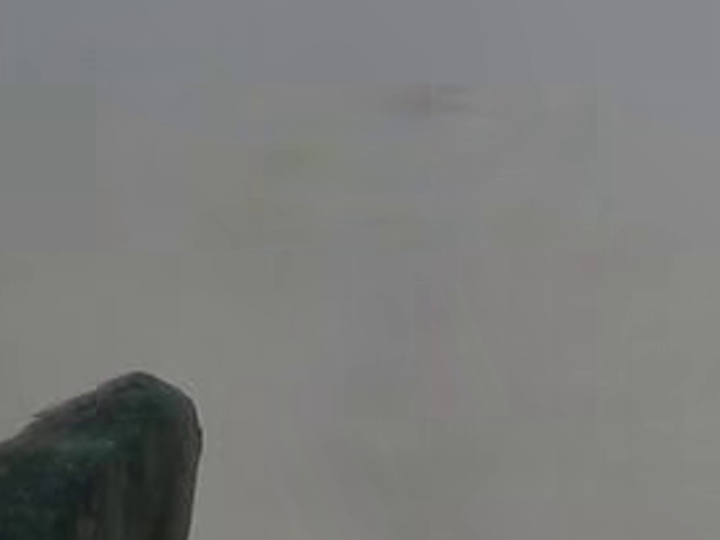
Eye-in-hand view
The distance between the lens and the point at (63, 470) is 7 cm.
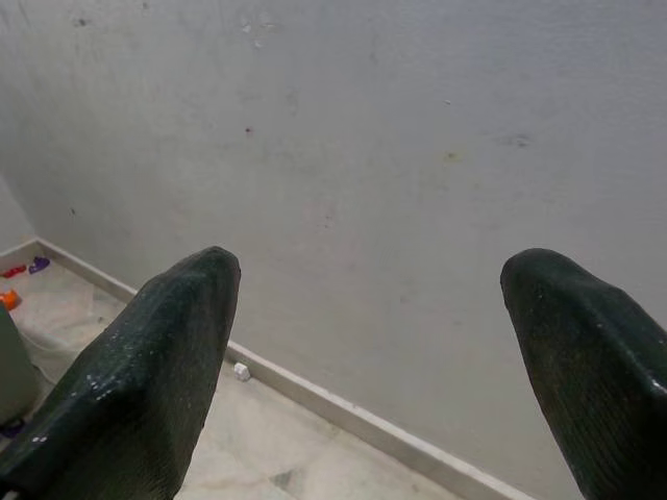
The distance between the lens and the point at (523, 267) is 9 cm.
